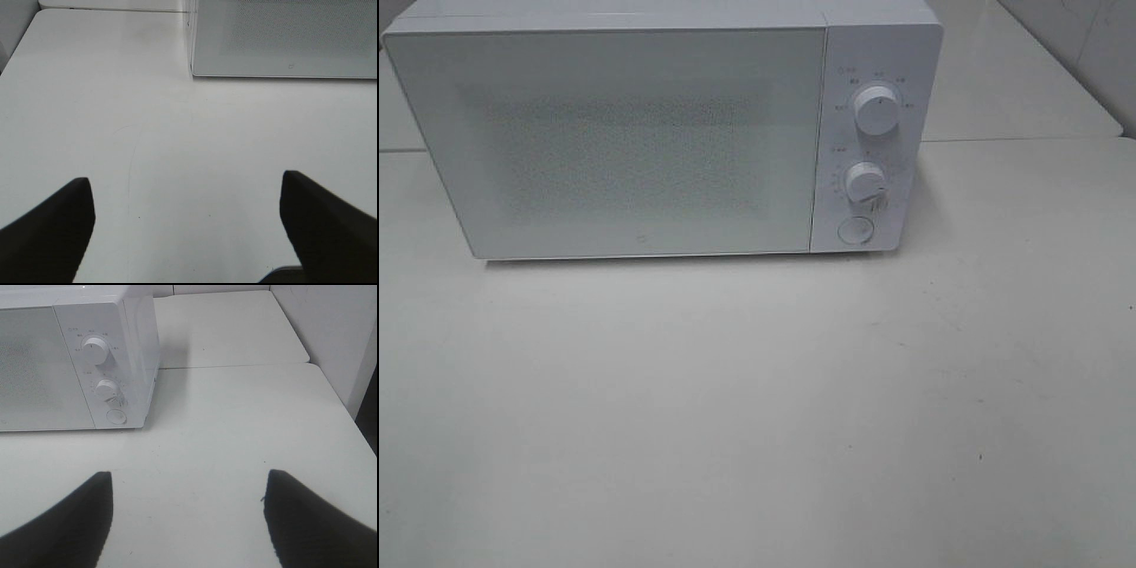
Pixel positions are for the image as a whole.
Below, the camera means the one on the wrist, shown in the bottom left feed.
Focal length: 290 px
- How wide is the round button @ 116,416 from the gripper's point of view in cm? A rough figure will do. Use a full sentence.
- The width of the round button @ 116,416 is 4 cm.
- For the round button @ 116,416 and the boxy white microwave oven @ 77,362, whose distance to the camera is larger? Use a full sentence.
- Ranking the round button @ 116,416 and the boxy white microwave oven @ 77,362 by depth, the farther comes out as the round button.
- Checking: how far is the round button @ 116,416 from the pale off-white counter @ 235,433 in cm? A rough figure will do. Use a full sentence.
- The Euclidean distance from the round button @ 116,416 to the pale off-white counter @ 235,433 measures 22 cm.
